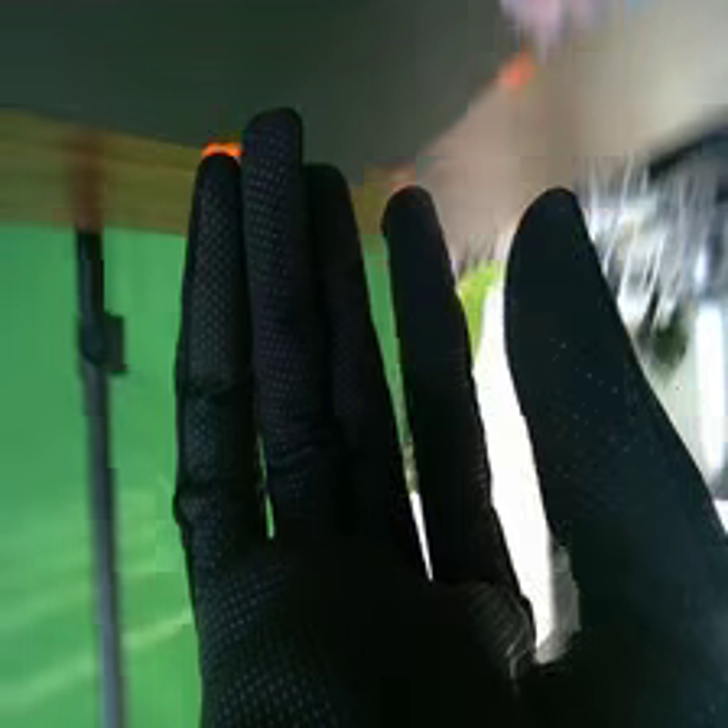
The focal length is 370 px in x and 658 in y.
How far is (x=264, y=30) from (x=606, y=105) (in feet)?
0.826

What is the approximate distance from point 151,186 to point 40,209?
8.7 centimetres

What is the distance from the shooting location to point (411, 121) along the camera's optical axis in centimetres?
25.3

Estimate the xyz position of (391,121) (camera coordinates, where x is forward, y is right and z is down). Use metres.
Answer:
(0.250, 0.016, -0.092)

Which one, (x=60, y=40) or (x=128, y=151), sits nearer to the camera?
(x=60, y=40)

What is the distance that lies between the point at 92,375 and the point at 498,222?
1.466 feet

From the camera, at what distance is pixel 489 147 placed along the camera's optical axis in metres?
0.301

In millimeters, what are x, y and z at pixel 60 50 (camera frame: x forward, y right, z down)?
(159, -134, -77)

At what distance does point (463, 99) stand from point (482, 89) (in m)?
0.012

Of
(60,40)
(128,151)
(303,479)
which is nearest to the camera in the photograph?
(303,479)

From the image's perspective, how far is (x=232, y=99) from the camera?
0.672ft

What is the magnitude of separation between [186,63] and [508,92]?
0.635 ft

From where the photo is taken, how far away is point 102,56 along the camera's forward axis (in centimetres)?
16.6

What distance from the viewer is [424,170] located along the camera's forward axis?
315mm

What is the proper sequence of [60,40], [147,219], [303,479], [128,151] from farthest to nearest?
[147,219], [128,151], [60,40], [303,479]

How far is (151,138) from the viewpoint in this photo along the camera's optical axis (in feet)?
0.718

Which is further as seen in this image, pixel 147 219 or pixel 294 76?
pixel 147 219

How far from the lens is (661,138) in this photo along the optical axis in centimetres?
33.7

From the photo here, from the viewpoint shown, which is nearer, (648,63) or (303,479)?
(303,479)

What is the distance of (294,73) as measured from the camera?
0.647ft

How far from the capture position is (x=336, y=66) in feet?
0.650

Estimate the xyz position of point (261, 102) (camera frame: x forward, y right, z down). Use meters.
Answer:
(0.210, -0.061, -0.084)

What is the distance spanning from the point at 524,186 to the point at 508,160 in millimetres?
66
